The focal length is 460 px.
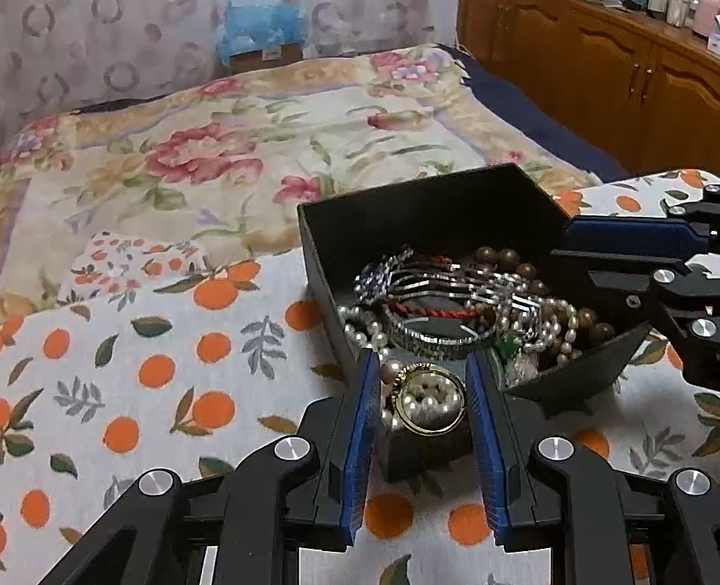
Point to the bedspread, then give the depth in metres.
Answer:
(130, 397), 0.213 metres

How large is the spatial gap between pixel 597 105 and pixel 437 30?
1010 millimetres

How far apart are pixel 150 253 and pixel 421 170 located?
1.699 feet

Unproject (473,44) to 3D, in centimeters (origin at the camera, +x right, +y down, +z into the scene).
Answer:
(52.8, -120.3, 192.0)

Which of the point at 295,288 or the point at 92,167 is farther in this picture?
the point at 92,167

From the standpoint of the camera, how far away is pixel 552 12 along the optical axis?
1371 millimetres

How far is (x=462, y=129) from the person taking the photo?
974mm

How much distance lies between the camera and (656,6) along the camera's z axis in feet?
3.87

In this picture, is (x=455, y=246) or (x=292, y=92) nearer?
(x=455, y=246)

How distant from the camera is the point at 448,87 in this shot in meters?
1.15

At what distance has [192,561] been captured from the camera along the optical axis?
0.07 metres

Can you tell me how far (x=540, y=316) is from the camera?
218mm

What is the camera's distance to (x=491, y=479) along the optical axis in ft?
0.26

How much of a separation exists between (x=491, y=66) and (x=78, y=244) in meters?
1.87

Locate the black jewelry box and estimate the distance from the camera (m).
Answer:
[426,202], 0.241 m

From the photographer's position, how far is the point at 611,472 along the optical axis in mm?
68

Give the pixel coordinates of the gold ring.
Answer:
(427, 401)

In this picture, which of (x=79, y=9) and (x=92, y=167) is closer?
(x=92, y=167)

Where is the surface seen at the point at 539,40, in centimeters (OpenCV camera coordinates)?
(69.1, -99.6, 149.7)

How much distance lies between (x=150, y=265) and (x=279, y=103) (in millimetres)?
635
